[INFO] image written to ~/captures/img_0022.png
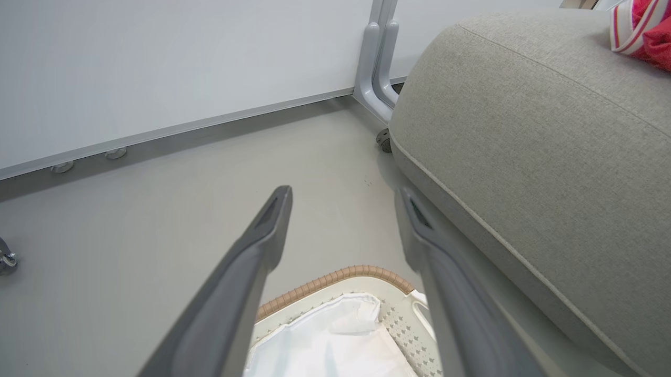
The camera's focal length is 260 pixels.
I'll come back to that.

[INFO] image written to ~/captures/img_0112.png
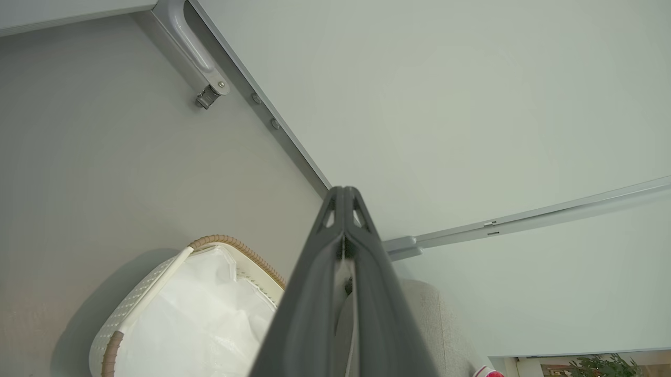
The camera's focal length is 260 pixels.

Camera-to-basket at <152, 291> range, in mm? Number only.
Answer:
282
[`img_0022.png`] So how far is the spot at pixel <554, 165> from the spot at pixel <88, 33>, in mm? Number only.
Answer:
615
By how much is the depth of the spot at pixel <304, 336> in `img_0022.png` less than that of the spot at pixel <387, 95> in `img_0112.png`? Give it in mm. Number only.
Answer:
309
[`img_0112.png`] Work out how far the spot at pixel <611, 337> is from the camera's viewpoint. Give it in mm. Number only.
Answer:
1040
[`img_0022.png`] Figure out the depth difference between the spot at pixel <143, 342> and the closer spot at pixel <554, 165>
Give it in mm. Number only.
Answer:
44
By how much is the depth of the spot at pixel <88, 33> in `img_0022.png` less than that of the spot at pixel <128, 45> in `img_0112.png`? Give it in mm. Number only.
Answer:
167
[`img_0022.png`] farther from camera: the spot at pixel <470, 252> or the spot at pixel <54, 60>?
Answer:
spot at pixel <470, 252>
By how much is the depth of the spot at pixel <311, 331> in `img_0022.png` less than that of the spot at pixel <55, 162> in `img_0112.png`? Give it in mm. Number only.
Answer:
50
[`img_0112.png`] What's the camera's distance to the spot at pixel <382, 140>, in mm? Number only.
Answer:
693
